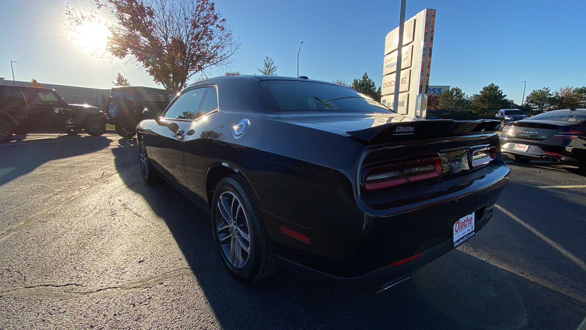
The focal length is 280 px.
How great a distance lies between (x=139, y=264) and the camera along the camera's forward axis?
7.55ft

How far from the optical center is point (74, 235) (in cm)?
278

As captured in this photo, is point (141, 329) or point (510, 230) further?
point (510, 230)

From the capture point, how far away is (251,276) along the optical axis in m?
1.93

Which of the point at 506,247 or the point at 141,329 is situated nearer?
the point at 141,329

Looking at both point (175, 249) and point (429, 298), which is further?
point (175, 249)

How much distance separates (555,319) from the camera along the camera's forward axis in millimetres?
1742

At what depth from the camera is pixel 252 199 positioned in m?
1.82

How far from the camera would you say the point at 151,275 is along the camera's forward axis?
2.16 m

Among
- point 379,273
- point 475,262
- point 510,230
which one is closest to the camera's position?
point 379,273

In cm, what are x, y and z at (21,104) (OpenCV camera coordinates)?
(-914, -203, 954)

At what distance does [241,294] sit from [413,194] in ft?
4.35

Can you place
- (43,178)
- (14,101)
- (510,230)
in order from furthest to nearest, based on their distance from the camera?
1. (14,101)
2. (43,178)
3. (510,230)

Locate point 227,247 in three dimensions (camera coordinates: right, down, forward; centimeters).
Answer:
(-52, 65, 225)

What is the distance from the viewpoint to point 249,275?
193 centimetres

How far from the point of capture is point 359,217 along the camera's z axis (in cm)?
129

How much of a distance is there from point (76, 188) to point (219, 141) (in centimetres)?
356

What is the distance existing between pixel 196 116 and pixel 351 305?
2.14 meters

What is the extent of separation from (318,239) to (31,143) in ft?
36.5

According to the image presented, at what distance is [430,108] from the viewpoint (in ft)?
138

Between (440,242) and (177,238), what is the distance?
2.28 m

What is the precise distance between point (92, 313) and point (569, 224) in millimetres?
4549

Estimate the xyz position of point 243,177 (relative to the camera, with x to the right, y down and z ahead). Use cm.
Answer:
(-34, 8, 192)
